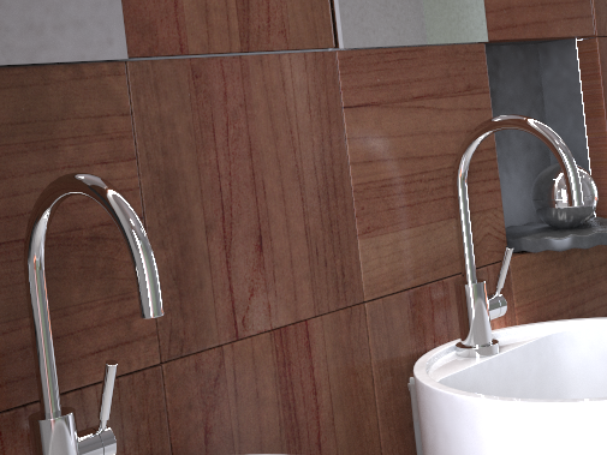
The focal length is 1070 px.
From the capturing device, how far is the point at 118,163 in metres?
1.09

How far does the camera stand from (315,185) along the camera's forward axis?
1.28 m

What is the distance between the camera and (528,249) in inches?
62.4

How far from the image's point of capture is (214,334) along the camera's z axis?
1174 millimetres

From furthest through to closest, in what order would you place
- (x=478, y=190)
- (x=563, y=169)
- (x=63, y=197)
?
1. (x=478, y=190)
2. (x=563, y=169)
3. (x=63, y=197)

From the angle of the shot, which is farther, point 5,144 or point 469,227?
point 469,227

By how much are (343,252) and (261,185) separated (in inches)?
6.1

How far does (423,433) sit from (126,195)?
1.55 feet

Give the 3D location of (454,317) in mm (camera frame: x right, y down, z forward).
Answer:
(207, 122, 1468)

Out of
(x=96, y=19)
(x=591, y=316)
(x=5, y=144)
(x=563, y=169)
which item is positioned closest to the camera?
(x=5, y=144)

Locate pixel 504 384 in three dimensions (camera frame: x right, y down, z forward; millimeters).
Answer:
(262, 205, 1409)

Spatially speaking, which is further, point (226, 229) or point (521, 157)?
point (521, 157)

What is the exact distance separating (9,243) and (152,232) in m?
0.16

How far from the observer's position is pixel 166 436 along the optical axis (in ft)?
3.70

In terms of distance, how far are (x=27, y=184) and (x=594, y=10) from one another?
109 cm

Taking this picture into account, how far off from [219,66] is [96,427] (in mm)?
414

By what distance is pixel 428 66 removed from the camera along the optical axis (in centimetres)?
144

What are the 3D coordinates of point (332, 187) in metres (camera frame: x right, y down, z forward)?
(0.04, -0.05, 1.30)

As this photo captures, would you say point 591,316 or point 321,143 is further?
point 591,316

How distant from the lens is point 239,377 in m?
1.20

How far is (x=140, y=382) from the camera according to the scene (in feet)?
3.63

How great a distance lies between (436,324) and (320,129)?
33 centimetres

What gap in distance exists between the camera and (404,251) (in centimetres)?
140
